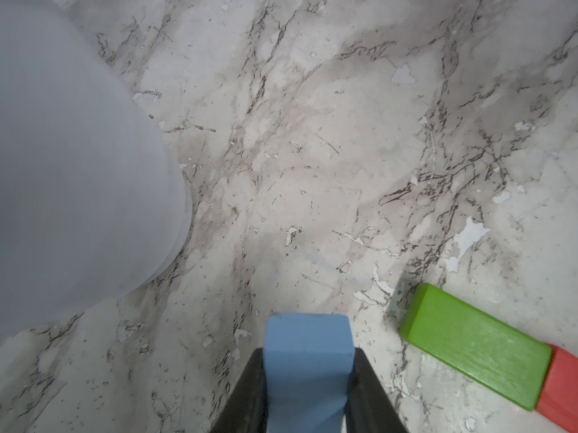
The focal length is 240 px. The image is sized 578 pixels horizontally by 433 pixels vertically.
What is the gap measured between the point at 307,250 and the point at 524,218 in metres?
0.13

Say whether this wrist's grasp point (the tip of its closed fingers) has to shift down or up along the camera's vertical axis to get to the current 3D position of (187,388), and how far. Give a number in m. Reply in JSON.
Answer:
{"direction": "down", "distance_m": 0.042}

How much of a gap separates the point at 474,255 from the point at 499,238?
1.8cm

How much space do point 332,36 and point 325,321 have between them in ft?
0.62

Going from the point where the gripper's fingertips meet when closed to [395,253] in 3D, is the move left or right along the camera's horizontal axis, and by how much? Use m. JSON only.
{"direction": "right", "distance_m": 0.058}

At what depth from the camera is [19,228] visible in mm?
71

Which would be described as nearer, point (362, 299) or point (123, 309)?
point (362, 299)

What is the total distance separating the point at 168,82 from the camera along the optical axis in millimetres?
192

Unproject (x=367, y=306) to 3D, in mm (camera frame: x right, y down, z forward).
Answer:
(46, 49, 138)

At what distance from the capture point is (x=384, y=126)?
16.0 centimetres

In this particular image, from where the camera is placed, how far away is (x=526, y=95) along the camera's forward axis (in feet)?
0.49

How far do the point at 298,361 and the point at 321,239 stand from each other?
3.26 inches

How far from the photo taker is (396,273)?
13.9 centimetres

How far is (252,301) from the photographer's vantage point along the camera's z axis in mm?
149

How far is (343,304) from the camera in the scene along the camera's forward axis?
140 millimetres

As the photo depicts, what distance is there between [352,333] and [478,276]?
78 mm

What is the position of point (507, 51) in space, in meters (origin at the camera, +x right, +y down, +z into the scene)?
(0.150, -0.106, 0.159)

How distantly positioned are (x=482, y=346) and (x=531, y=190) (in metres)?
0.09

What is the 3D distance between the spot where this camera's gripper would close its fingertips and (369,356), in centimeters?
5.8

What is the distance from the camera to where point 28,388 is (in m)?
0.16

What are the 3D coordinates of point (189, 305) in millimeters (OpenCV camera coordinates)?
(-61, 52, 154)

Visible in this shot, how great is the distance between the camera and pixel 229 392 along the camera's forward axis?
0.458ft

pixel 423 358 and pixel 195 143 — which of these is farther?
pixel 195 143

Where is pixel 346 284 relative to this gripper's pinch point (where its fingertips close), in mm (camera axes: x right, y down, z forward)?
(29, -14, 48)

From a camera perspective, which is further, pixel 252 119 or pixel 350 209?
pixel 252 119
